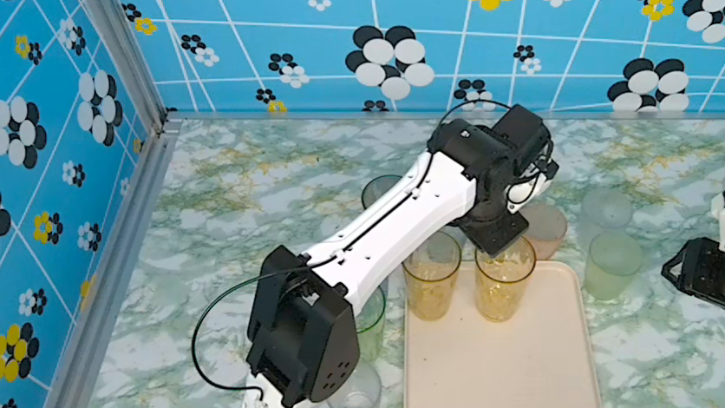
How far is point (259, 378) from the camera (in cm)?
59.2
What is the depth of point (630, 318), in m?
0.96
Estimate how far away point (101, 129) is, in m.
1.10
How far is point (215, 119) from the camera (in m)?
1.25
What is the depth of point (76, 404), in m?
0.91
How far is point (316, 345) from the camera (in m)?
0.54
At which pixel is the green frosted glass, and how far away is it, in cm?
(606, 279), 99.2 cm
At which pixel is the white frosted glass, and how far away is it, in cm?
(604, 209), 103.1 cm
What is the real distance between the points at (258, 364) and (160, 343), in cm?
42.6
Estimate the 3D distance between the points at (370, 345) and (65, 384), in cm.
47.8
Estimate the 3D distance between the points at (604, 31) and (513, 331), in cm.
55.1
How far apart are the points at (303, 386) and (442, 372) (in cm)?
37.0
